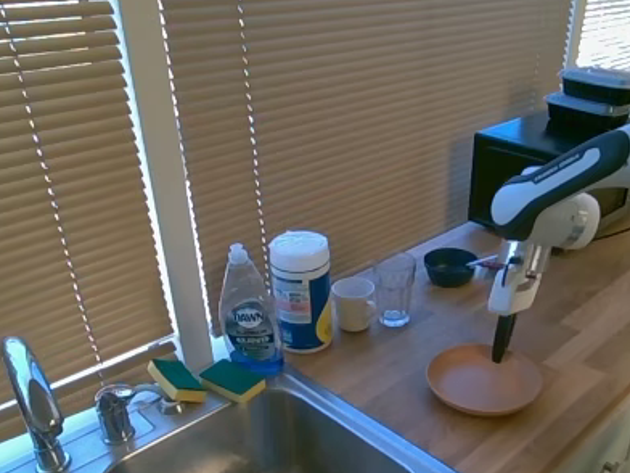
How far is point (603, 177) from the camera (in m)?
0.871
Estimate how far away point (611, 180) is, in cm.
87.1
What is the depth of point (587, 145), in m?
0.883
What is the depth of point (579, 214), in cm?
100.7
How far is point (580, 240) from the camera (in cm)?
103.2
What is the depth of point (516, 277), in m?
1.079
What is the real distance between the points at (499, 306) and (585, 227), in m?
0.184
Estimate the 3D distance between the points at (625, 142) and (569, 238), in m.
0.209
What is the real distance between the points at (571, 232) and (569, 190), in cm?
12.3
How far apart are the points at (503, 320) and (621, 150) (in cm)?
39.0
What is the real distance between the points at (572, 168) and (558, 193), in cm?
4.0
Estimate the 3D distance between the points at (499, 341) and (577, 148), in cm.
39.0
